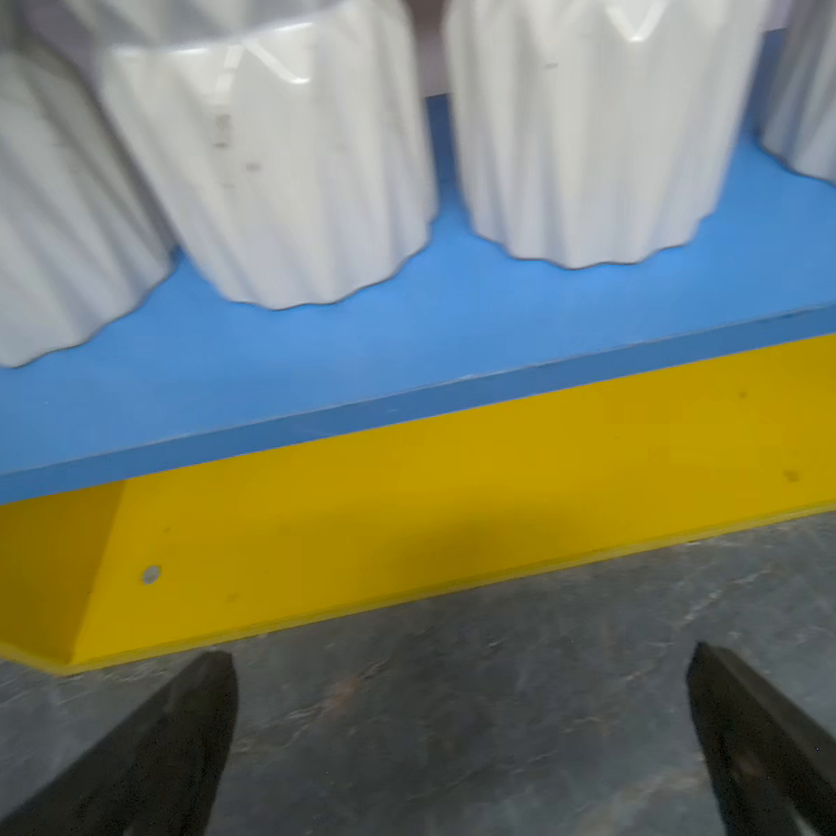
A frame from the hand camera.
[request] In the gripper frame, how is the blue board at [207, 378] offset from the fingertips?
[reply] 7.4 cm left, 3.3 cm up, 6.8 cm forward
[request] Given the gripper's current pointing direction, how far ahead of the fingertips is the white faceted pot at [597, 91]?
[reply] about 7.7 cm
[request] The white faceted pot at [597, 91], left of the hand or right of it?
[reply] right
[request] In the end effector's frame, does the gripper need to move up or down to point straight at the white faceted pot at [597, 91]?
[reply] up
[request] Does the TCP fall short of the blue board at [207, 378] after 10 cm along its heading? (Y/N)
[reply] N
